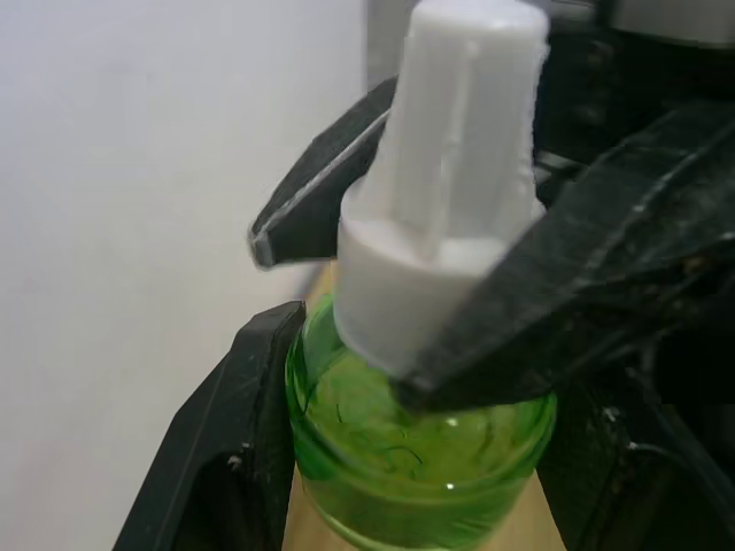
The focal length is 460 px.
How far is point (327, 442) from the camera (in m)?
0.07
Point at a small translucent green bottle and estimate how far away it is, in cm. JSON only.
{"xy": [414, 449], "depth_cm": 6.5}
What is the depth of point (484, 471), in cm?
6.5
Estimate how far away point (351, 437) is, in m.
0.07
